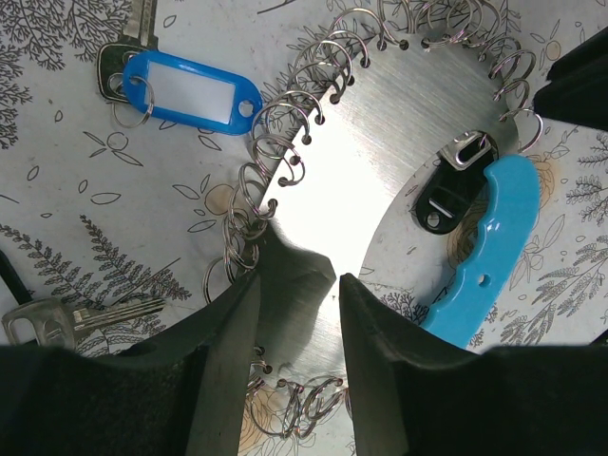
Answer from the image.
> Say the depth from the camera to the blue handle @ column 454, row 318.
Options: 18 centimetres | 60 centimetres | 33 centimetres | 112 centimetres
18 centimetres
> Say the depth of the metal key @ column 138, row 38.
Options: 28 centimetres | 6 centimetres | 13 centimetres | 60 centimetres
13 centimetres
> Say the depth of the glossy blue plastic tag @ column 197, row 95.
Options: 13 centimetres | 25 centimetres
13 centimetres
